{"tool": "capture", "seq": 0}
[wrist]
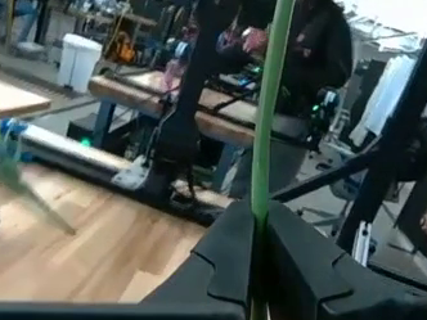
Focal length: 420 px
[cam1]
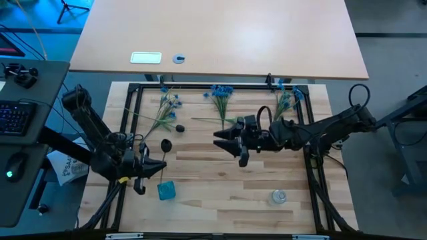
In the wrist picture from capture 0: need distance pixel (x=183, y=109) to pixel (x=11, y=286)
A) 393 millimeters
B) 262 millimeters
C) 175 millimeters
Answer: A
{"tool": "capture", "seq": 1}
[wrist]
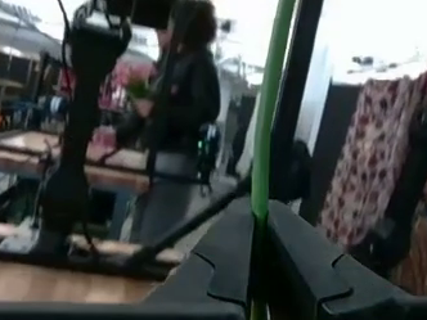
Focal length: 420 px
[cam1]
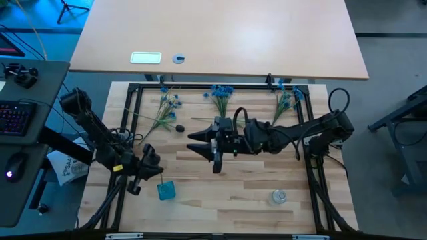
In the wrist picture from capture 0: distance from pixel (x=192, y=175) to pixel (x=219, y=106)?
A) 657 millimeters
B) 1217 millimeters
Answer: B
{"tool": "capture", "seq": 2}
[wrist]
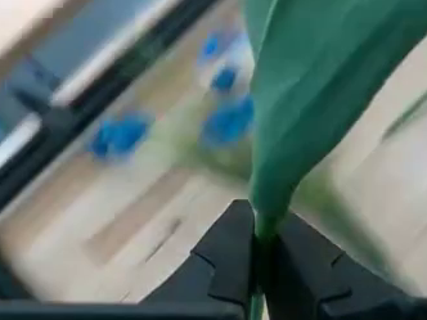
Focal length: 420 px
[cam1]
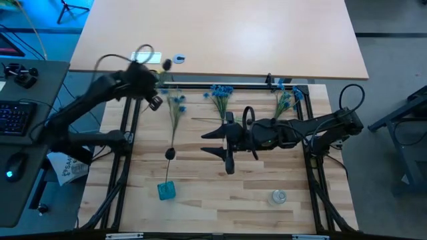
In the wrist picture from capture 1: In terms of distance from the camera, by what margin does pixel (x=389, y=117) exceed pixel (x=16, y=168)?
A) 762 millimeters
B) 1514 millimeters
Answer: B
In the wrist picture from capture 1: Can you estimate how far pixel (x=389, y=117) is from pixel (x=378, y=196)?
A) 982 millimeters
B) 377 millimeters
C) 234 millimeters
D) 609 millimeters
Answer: D
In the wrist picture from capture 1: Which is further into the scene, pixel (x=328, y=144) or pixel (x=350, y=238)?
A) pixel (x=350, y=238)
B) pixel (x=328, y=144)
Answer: B
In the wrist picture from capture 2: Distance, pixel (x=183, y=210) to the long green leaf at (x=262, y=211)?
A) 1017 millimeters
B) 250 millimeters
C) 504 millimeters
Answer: B
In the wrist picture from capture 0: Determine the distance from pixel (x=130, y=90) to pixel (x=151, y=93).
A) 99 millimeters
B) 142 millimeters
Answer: A
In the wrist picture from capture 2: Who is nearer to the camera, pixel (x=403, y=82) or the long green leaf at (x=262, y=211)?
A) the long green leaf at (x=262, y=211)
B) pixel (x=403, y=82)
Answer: A
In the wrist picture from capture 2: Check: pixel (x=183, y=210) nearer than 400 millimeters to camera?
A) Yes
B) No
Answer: A
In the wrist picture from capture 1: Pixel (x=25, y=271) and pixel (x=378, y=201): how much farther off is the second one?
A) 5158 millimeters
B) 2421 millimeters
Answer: B
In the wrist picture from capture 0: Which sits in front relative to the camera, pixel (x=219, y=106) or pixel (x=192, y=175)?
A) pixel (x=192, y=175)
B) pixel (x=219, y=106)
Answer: A
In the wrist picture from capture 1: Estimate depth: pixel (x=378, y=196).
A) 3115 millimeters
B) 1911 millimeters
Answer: A
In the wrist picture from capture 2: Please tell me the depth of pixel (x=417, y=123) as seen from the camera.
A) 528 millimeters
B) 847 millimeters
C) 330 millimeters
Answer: C
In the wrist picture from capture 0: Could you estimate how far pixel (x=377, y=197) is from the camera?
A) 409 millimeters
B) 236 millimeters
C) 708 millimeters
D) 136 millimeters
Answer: C
